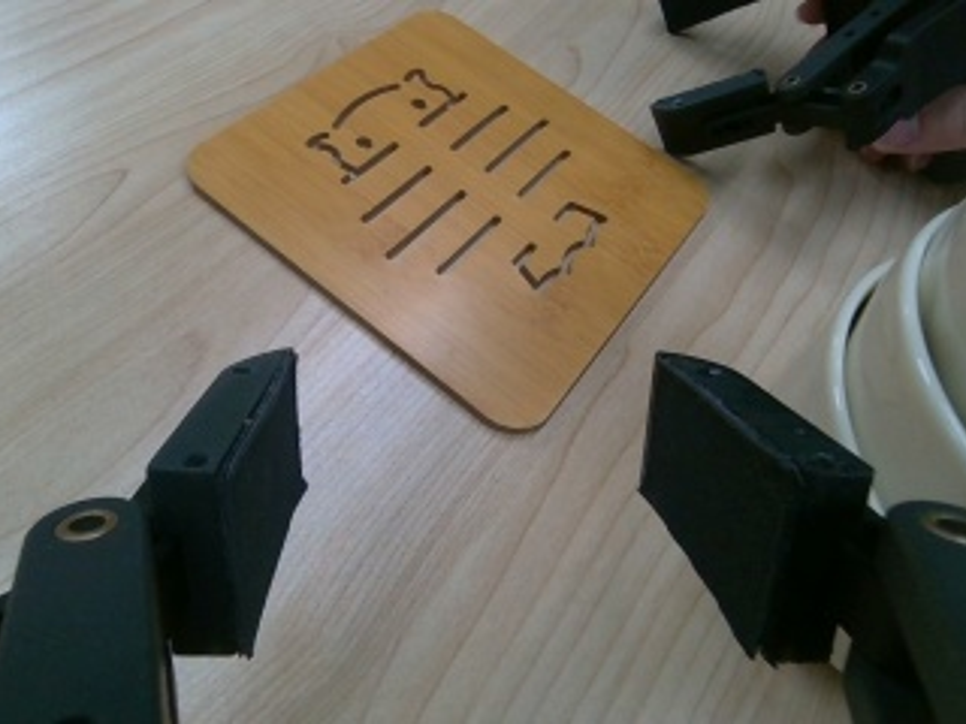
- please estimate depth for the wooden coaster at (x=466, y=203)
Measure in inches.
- 8.7 inches
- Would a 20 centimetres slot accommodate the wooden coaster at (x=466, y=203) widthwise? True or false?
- True
